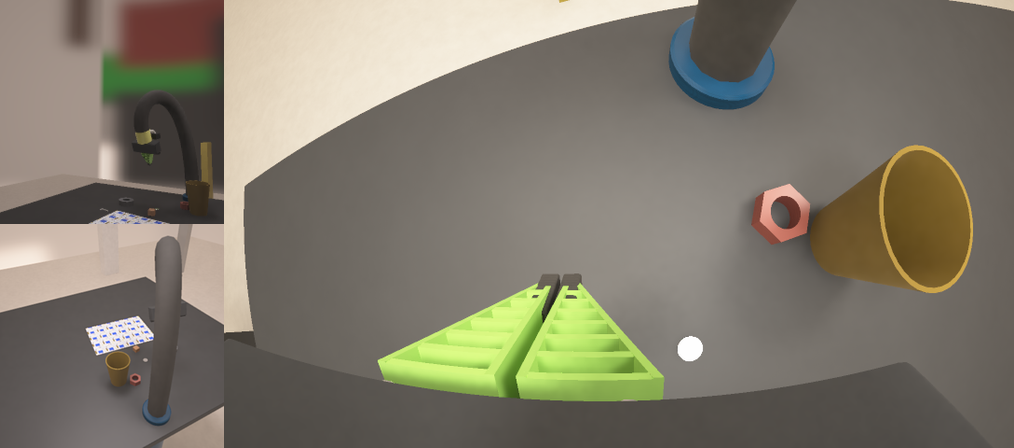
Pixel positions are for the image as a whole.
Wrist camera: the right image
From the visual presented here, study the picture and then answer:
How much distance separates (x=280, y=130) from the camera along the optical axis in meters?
1.325

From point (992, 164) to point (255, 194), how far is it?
0.887m

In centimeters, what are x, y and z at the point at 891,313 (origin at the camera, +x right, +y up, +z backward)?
(23.7, -7.7, -25.2)

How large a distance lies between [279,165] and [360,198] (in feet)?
0.538

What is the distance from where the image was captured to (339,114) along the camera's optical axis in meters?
1.307

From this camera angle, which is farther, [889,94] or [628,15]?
[628,15]

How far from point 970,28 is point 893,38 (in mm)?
209

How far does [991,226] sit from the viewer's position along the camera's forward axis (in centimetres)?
25.7

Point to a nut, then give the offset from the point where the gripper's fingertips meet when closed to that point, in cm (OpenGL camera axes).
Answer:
[794,208], offset (15.0, 3.4, -15.3)

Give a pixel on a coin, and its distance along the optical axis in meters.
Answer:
(689, 348), 0.255 meters

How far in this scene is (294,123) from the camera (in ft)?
4.338

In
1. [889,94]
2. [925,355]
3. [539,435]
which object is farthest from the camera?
[889,94]

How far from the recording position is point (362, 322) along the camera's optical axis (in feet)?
0.879

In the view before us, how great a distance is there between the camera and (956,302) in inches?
9.80

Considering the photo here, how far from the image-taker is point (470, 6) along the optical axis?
1.355 meters

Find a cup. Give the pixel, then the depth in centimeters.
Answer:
(912,223), 20.8 centimeters

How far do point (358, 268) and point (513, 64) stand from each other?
0.764ft

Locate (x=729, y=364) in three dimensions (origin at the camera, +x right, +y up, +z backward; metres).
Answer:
(0.083, -0.104, -0.254)

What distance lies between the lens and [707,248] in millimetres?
268

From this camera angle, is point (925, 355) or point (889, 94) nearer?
point (925, 355)
